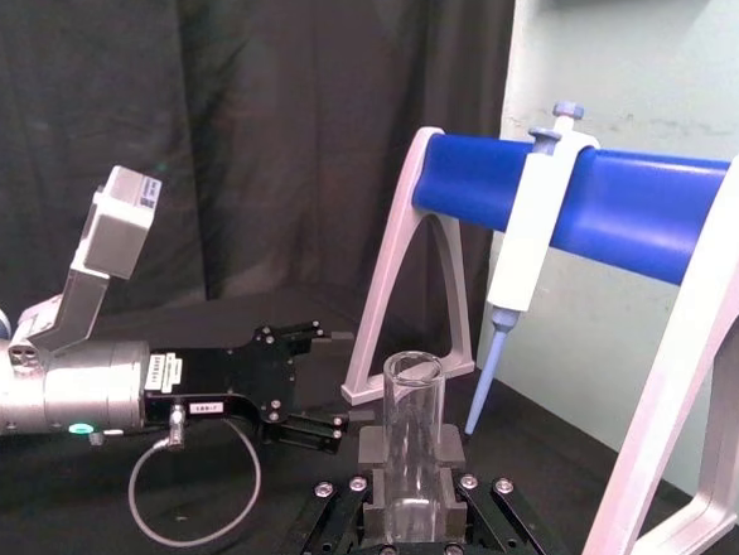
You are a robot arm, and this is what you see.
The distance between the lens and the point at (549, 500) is forty-one centimetres.
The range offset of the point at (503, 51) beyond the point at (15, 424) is fifty-one centimetres.
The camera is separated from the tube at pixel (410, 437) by fourteen centimetres.
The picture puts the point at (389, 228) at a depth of fifty centimetres.
